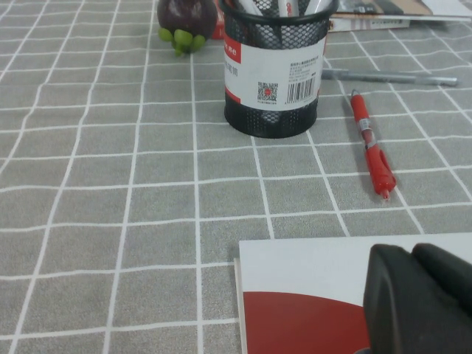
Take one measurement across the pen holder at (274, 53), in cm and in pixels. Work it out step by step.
Actual size ≈ 7.7 cm
Edges: (225, 69), (321, 69)
Size in pixels = 321 - 225 = 96 px
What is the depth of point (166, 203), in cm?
31.6
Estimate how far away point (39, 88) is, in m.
0.442
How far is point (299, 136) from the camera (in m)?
0.376
